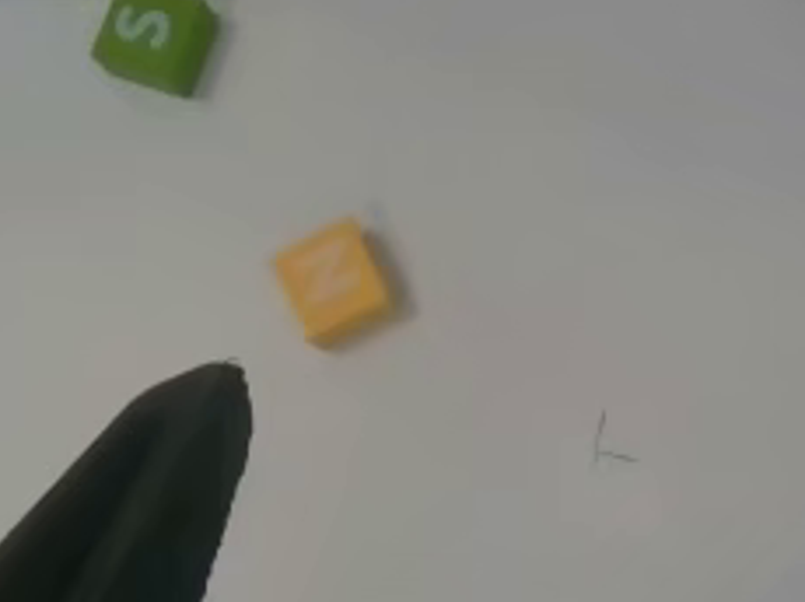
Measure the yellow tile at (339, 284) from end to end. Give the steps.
True size: about 3.4 cm
Endpoints: (313, 231), (363, 331)
Size in pixels = sqrt((363 - 313)^2 + (331 - 231)^2) = 112 px
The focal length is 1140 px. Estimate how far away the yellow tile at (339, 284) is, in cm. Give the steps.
Depth = focal length * true size / size in pixels = 1140 * 3.4 / 112 = 34.6 cm
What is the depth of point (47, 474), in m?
0.362
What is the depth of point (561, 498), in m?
0.354
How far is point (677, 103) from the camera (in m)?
0.367
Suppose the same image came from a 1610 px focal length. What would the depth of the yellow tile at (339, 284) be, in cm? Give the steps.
Depth = focal length * true size / size in pixels = 1610 * 3.4 / 112 = 48.9 cm
